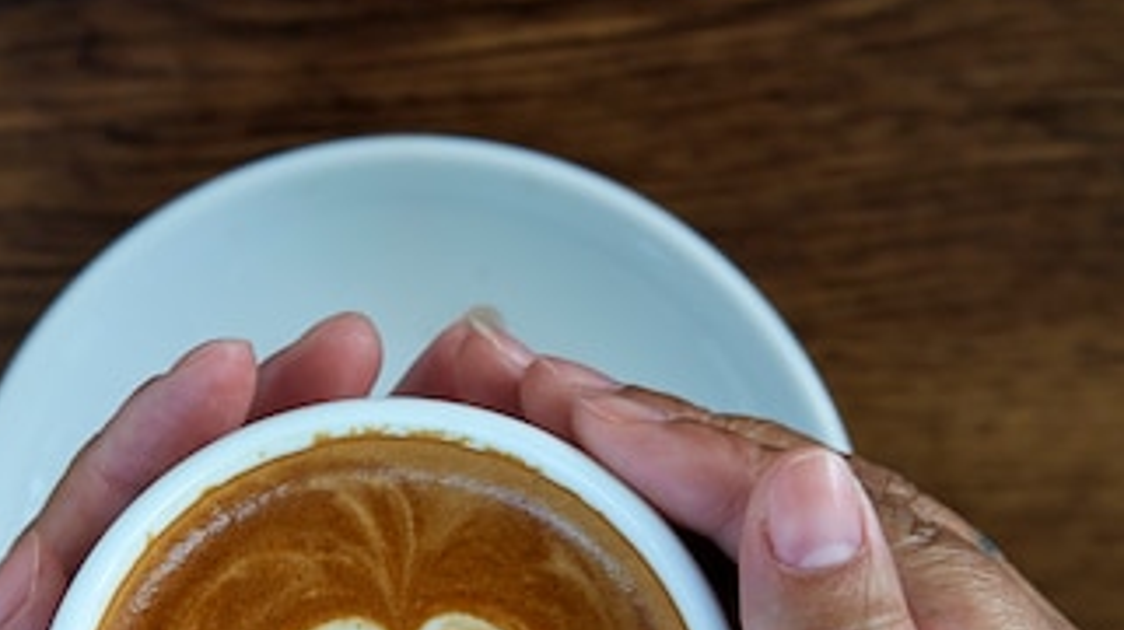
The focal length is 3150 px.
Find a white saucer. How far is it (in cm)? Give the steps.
Position in the image: (386, 271)
Edges: (15, 355), (716, 250)
Span in pixels = √((716 − 15)² + (355 − 250)²) = 709 px
Real span ≈ 11.8 cm
Depth = focal length × real span / span in pixels = 3150 × 11.8 / 709 = 52.4 cm
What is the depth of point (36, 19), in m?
0.55
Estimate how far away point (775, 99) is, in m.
0.55
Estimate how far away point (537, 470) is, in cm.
45.7
